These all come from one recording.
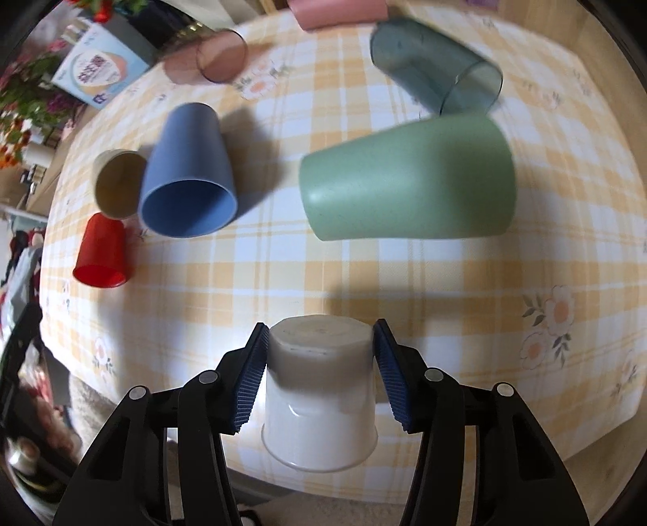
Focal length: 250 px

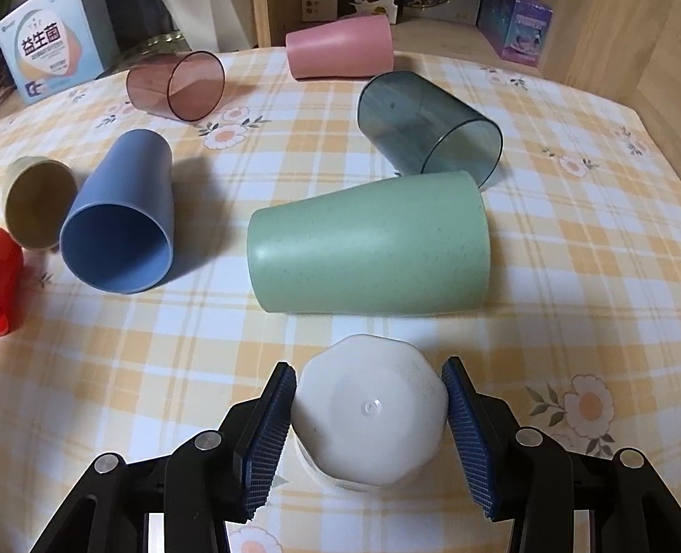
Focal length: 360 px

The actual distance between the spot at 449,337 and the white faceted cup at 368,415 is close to 0.10 metres.
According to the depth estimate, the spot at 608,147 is 0.30 metres from the camera.
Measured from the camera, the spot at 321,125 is 0.29 metres away.
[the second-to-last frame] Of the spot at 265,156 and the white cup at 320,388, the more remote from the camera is the spot at 265,156.
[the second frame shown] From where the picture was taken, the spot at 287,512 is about 0.14 metres away.
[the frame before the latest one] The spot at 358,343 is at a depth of 0.10 metres.
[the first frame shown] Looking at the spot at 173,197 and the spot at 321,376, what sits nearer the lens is the spot at 321,376.
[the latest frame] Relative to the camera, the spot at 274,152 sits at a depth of 0.27 metres.
